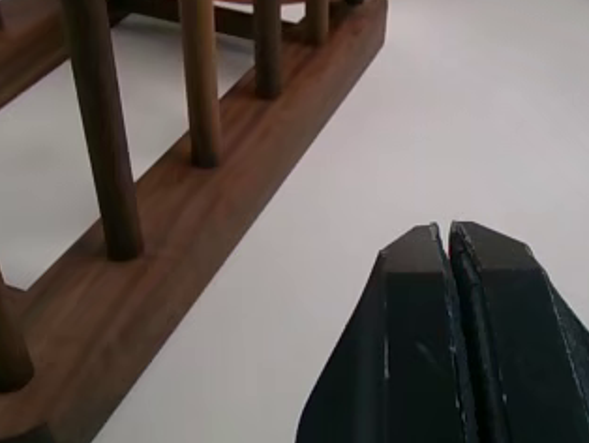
Question: dist point (x=74, y=350) to point (x=87, y=49)? I need it in centimeters.
Answer: 6.0 cm

Question: Distance of point (x=74, y=350) from the lens? I need it in centimeters.
Answer: 15.6 cm

Question: Point (x=30, y=68) and point (x=422, y=389): which of them is farther from the lens?
Answer: Point (x=30, y=68)

Question: Please tell me the depth of point (x=87, y=49) as seen from the camera. I need it in centimeters.
Answer: 14.1 cm

